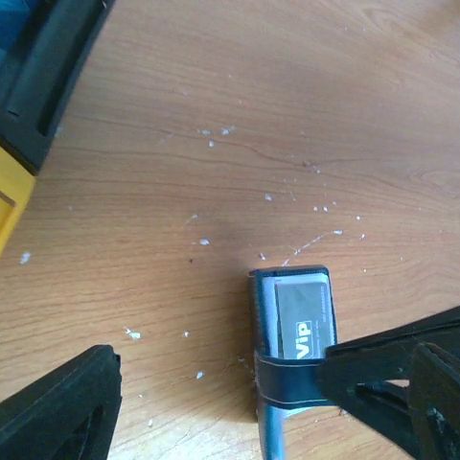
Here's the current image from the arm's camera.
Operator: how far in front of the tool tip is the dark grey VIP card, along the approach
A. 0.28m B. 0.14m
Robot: B
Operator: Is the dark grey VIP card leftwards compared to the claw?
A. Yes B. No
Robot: B
